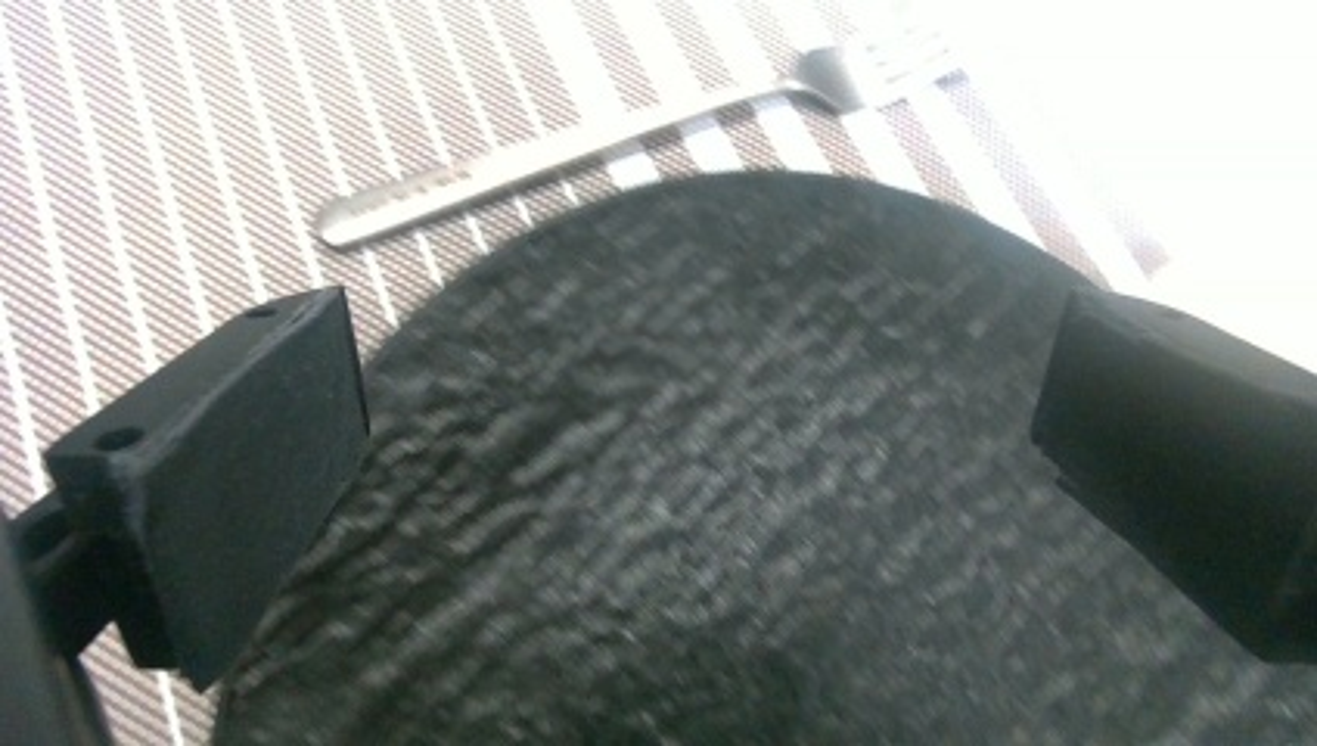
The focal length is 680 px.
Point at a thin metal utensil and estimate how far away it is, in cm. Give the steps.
Location: (858, 76)
Endpoints: (317, 217), (945, 52)
Size in pixels = sqrt((945 - 317)^2 + (217 - 52)^2) = 649 px
Physical size ≈ 18.2 cm
Depth = focal length * physical size / size in pixels = 680 * 18.2 / 649 = 19.1 cm
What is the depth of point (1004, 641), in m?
0.137
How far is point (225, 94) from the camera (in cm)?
17.1
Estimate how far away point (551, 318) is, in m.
0.141
